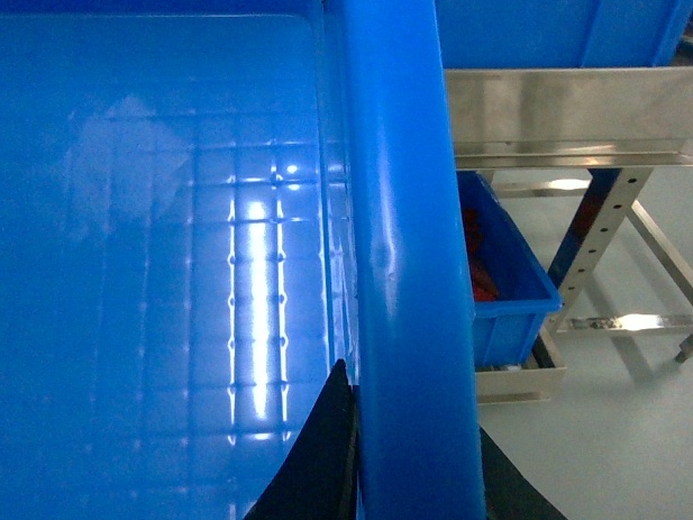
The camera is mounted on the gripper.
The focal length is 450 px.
estimated depth of the steel rail seen at [566, 113]: 463 mm
depth offset pixel [75, 435] relative to pixel [463, 394]: 140 mm
pixel [72, 282] camera depth: 224 mm
3D distance between the steel rail seen at [566, 113] and pixel [75, 435]: 494 mm
farther target (pixel [431, 107], pixel [11, 252]): pixel [11, 252]
range pixel [11, 252] to pixel [463, 394]: 249 mm
measured depth of pixel [354, 246]: 72 mm
